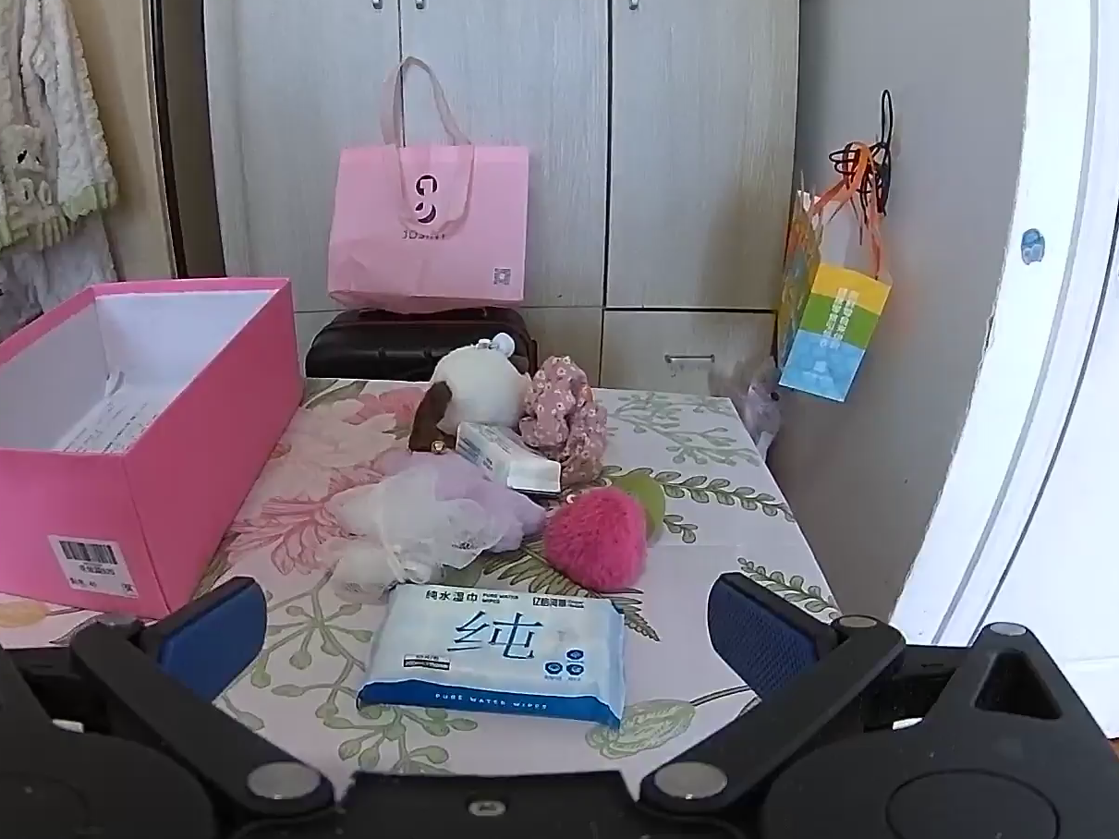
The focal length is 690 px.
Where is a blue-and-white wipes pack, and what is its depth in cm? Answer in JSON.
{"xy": [493, 655], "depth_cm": 31.0}
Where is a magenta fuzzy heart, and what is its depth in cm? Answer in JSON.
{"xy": [597, 537], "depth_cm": 36.2}
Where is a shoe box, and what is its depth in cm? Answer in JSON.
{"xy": [105, 456], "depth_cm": 29.4}
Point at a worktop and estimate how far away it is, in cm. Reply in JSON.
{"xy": [706, 512], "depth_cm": 44.6}
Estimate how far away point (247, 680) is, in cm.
31.6
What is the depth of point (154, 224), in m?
1.272
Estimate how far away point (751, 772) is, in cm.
5.6
